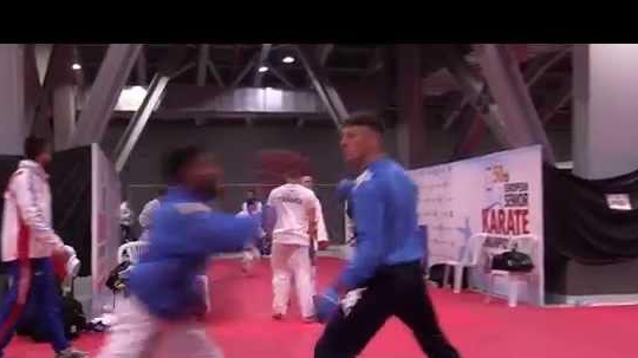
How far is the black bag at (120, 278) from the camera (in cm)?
793.8
